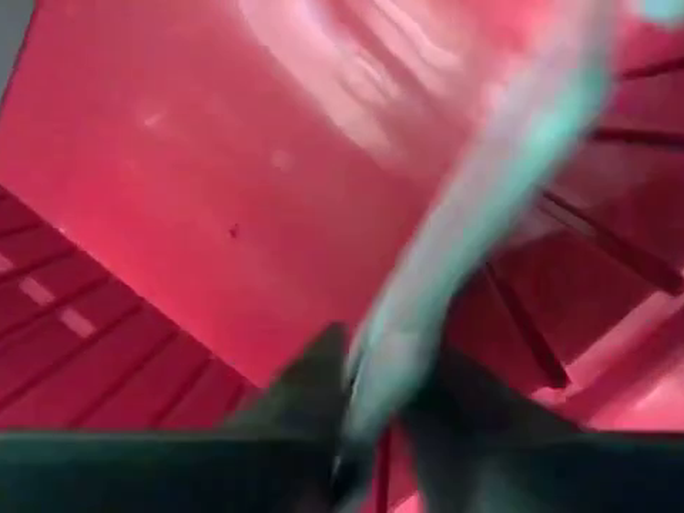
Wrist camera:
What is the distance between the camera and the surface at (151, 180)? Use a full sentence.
The distance between the lens and the surface at (151, 180) is 307 mm.
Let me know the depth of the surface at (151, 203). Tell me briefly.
The scene depth at the surface at (151, 203) is 311 mm.
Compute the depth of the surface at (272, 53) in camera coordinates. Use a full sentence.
By my estimate, the surface at (272, 53) is 274 mm from the camera.
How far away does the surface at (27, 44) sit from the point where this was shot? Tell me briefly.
The depth of the surface at (27, 44) is 291 mm.
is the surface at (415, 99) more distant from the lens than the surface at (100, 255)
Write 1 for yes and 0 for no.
0
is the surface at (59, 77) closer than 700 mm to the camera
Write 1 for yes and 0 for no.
1
